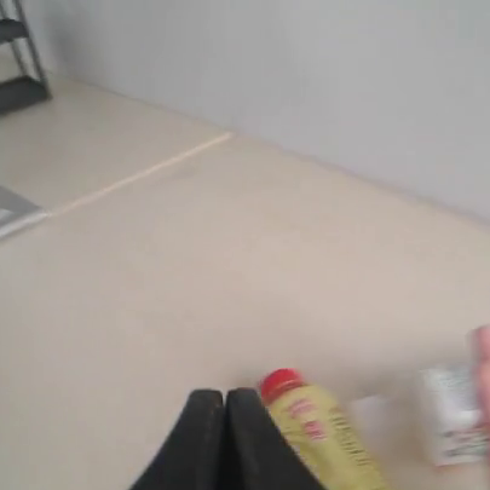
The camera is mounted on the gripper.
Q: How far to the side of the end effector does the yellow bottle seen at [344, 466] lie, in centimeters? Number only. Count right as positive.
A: 8.7
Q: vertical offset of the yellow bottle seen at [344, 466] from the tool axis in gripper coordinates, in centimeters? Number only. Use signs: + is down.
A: 19.9
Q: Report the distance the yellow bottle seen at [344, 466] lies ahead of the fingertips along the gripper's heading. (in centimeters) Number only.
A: 23.4
